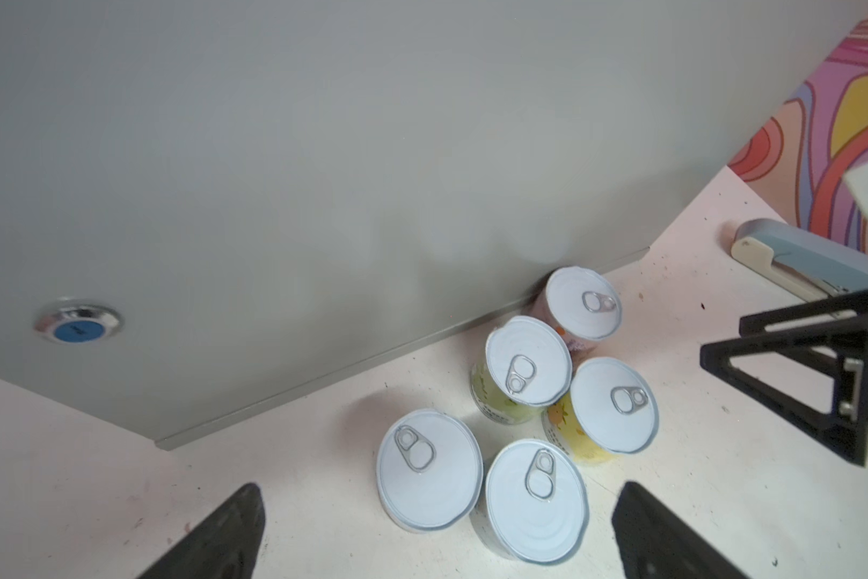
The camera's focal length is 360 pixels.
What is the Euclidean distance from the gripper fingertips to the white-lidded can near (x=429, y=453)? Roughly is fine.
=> 0.17m
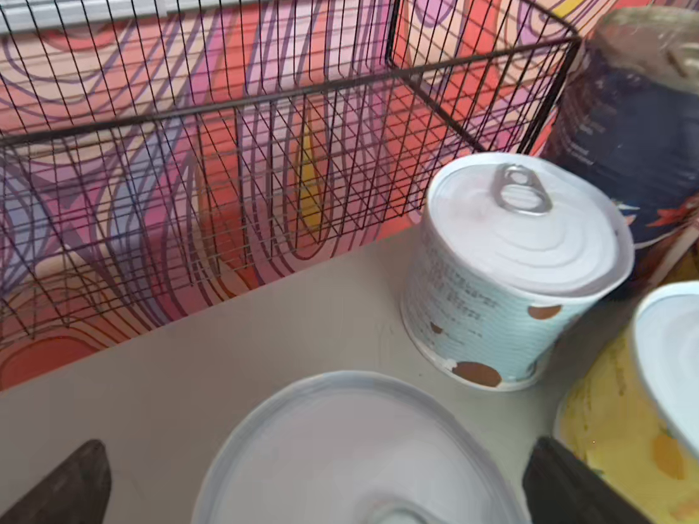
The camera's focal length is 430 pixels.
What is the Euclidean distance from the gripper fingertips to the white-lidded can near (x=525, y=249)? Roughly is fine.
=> 0.11m
